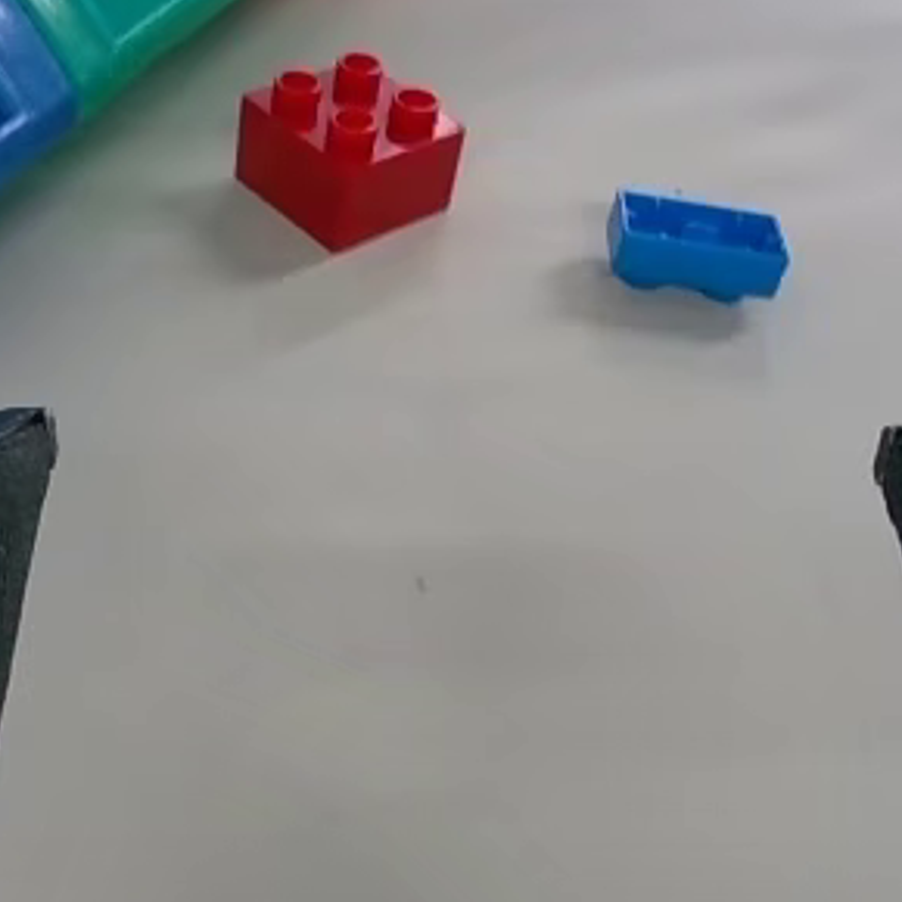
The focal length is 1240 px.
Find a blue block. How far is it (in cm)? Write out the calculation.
Location: (695, 241)
Opposite edges: (608, 234), (789, 264)
Size in pixels = √((789 - 608)² + (264 - 234)²) = 183 px
True size ≈ 3.3 cm
Depth = focal length · true size / size in pixels = 1240 · 3.3 / 183 = 22.4 cm
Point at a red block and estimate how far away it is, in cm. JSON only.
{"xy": [346, 147], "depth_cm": 21.6}
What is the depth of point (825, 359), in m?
0.220
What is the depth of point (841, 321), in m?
0.228
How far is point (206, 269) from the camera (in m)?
0.216
